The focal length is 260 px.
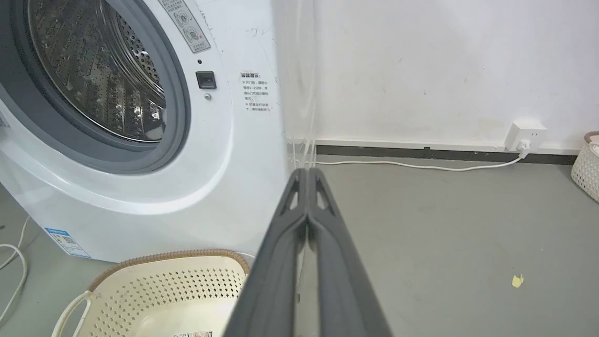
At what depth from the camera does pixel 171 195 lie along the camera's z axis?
18.19 inches

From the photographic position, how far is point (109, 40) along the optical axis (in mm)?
512

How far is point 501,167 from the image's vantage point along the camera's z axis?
87.9cm

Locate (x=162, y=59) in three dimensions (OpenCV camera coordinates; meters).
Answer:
(-0.169, -0.135, 0.307)

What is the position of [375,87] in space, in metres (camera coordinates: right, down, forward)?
(0.240, -0.261, 0.799)

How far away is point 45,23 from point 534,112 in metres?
1.263

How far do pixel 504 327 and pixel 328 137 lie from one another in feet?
2.249

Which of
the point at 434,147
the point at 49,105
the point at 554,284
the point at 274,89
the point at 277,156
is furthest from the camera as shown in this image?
the point at 434,147

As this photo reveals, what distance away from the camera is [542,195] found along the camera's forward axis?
0.774 meters

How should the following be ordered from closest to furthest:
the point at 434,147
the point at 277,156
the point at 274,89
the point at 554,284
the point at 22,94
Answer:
the point at 274,89
the point at 277,156
the point at 22,94
the point at 554,284
the point at 434,147

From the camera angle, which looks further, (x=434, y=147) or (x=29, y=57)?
(x=434, y=147)

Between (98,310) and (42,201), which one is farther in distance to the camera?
(42,201)

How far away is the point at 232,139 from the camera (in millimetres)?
344

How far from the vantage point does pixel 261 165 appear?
0.363m

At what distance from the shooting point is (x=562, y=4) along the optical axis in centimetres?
60.9

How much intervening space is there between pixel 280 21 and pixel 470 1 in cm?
65.8

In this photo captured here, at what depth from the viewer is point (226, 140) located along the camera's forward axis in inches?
14.44

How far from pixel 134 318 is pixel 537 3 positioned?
1.228 metres

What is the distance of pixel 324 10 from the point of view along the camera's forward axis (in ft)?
2.263

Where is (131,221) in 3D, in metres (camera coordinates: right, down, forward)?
(-0.333, 0.104, 0.502)

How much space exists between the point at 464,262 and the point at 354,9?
718mm

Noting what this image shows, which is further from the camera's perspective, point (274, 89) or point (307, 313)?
point (307, 313)

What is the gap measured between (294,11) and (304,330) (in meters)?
0.562
